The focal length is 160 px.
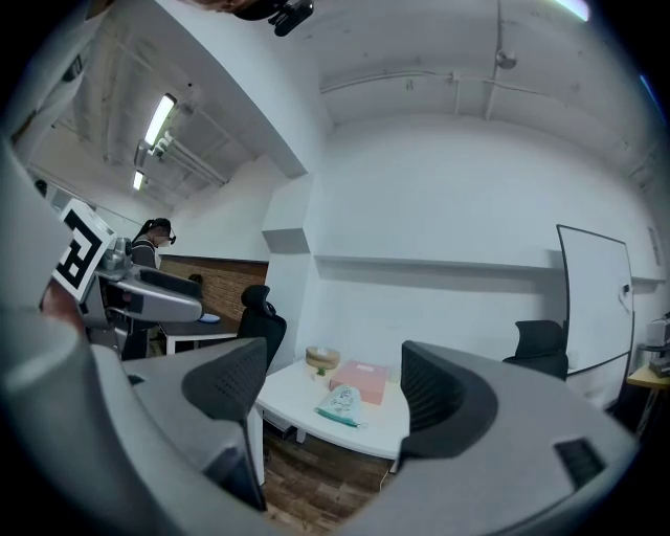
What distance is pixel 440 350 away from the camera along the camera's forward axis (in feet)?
0.21

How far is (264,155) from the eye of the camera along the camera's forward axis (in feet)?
6.67

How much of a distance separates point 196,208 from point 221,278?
84.29 inches

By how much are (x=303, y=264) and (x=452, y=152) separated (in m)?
1.52

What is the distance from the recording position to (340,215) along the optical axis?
1.16 meters

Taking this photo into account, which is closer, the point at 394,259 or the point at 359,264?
the point at 394,259

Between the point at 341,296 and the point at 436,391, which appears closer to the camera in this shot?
the point at 436,391

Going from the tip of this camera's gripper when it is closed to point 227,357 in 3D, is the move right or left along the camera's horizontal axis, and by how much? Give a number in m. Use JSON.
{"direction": "left", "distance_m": 0.040}

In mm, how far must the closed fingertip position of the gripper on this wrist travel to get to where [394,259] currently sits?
928

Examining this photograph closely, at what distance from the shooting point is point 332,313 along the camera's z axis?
45.49 inches

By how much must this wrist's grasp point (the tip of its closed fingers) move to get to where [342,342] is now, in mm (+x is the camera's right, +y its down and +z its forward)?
(74, 512, 964)

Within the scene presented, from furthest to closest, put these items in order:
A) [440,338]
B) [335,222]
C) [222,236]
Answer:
[222,236]
[335,222]
[440,338]

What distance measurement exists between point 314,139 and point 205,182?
3093 millimetres

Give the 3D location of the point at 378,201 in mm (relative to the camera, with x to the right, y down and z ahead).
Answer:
(325, -456, 1079)

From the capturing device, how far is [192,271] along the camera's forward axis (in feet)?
7.27

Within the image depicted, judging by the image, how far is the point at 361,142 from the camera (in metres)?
1.30

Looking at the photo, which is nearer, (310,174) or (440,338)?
(440,338)

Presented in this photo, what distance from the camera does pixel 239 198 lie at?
1.92 metres

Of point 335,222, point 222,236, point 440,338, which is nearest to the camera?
point 440,338

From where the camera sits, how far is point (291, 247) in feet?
3.86

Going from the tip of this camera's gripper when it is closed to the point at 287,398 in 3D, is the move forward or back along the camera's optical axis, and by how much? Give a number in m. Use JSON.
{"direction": "forward", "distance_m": 0.392}

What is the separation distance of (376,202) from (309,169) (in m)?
0.62

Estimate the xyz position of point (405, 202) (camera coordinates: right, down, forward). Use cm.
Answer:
(49.9, -42.9, 100.1)

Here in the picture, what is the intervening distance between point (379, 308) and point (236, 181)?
2.72 meters

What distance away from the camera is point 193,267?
223.4 centimetres

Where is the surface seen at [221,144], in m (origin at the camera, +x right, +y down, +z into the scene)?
(-1.780, -1.901, 1.843)

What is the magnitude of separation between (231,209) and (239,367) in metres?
2.43
